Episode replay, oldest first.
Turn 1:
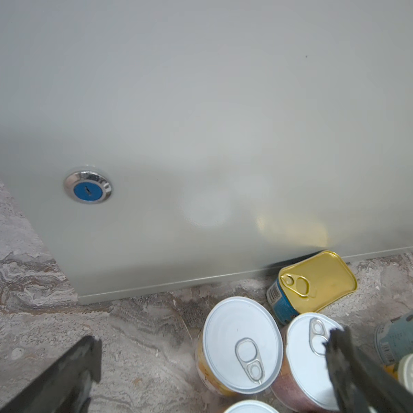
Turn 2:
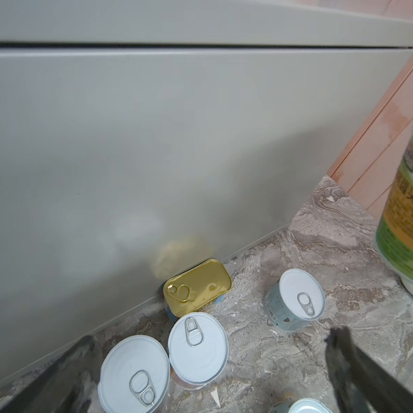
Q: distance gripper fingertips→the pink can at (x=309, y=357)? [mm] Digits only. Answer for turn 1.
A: 167
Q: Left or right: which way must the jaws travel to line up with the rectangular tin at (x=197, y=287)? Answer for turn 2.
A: left
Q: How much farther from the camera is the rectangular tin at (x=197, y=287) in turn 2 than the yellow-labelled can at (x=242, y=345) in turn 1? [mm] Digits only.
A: 129
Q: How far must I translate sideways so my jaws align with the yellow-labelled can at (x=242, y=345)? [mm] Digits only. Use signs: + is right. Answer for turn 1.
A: 31
